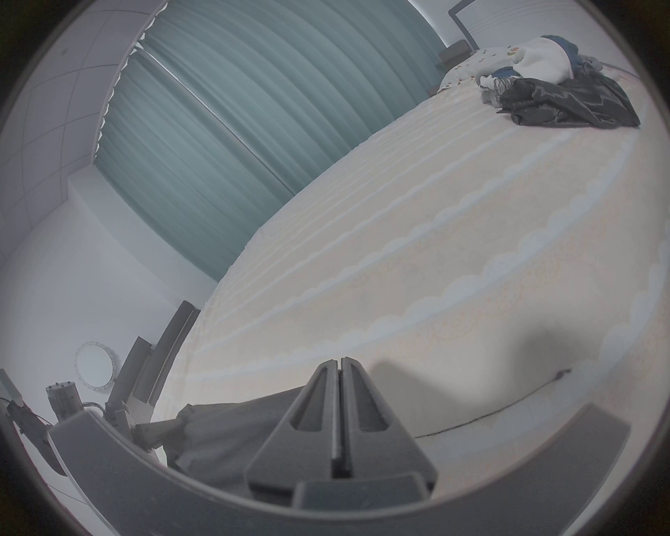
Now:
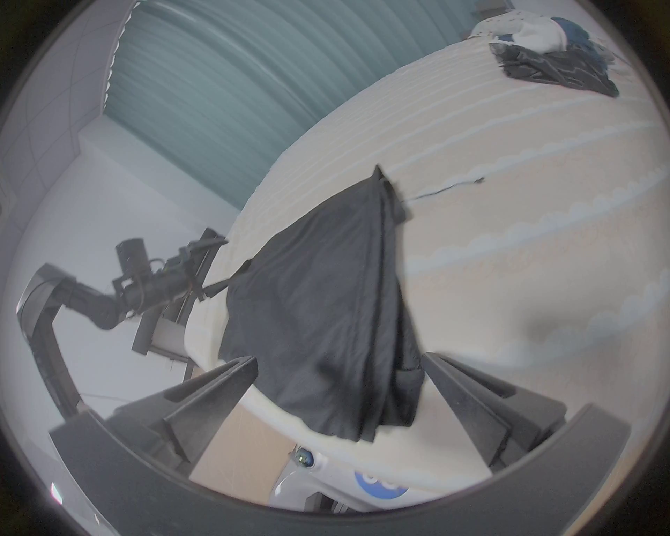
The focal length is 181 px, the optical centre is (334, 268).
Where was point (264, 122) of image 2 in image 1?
[242, 195]
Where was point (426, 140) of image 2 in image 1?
[443, 259]
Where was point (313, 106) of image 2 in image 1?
[289, 179]
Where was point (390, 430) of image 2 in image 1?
out of view
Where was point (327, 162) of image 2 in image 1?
[289, 267]
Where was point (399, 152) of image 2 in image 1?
[392, 283]
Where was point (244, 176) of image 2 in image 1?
[224, 249]
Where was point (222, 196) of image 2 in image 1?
[202, 268]
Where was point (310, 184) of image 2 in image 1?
[267, 301]
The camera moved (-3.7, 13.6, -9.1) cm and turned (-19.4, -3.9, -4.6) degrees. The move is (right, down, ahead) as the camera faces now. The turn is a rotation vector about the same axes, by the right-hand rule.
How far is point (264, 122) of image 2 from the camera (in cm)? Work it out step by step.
Same point in image 1: (242, 195)
Lens distortion: too large to triangulate
Estimated depth ~ 127.0 cm
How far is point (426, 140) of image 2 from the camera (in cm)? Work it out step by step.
Same point in image 1: (443, 259)
Lens distortion: too large to triangulate
Estimated depth ~ 19.7 cm
